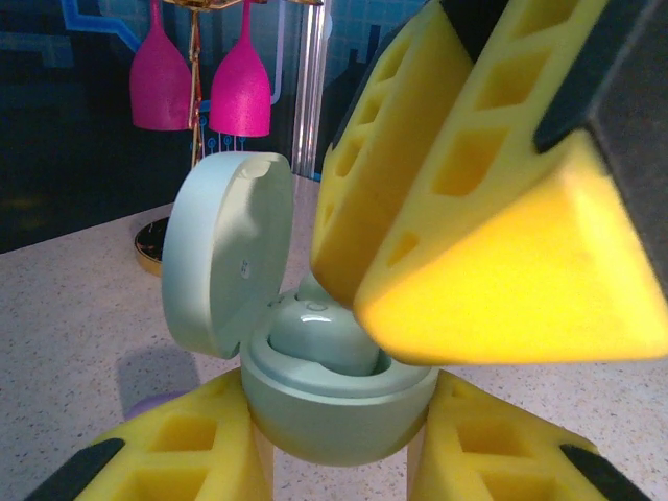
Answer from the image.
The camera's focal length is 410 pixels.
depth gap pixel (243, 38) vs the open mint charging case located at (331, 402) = 44 centimeters.
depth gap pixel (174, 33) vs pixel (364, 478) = 29 centimeters.
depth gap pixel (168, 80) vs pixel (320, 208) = 40 centimeters.
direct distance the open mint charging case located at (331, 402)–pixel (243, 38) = 54 centimeters.
